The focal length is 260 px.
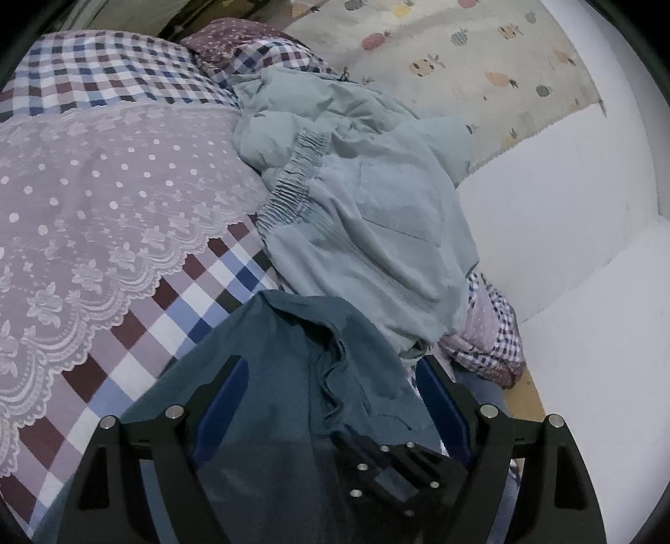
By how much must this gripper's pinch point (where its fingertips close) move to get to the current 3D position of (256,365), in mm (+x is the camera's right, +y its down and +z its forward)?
(-61, 29, 75)

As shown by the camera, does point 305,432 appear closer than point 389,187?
Yes

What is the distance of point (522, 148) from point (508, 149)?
0.285 ft

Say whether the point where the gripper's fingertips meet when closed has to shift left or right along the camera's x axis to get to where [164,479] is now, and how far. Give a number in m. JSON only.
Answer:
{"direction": "left", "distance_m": 0.046}

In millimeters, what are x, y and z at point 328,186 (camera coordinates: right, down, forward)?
(-1, -136, 319)

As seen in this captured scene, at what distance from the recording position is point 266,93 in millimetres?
410

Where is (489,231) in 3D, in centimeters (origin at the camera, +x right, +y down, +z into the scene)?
(80.7, -29.9, 109.9)

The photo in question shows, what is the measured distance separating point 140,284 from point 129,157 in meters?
0.151

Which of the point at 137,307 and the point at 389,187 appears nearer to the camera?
the point at 137,307

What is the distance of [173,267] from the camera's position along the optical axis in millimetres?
190

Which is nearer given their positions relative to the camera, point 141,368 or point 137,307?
point 141,368

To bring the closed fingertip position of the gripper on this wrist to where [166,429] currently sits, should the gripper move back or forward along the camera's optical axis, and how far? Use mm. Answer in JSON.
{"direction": "back", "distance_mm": 65}

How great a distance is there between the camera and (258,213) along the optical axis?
0.332m

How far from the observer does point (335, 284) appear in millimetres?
307

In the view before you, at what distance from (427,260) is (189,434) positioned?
35.8 cm

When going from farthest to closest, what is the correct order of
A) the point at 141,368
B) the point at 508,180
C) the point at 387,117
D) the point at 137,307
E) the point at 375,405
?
the point at 508,180 > the point at 387,117 > the point at 375,405 > the point at 137,307 > the point at 141,368

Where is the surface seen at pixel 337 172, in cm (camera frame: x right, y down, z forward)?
(1.1, -16.8, 34.2)

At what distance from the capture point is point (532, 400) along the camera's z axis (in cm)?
92.5

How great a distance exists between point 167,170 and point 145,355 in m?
0.209

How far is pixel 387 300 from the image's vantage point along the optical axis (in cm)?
32.8

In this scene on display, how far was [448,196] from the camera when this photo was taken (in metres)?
0.426

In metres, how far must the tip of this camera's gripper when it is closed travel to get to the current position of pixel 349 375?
0.148

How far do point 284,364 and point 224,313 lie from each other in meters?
0.072

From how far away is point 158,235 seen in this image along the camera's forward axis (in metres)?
0.188

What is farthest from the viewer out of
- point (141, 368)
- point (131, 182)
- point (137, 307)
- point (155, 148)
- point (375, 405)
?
point (375, 405)

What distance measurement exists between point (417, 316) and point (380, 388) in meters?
0.112

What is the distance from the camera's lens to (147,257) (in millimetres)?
169
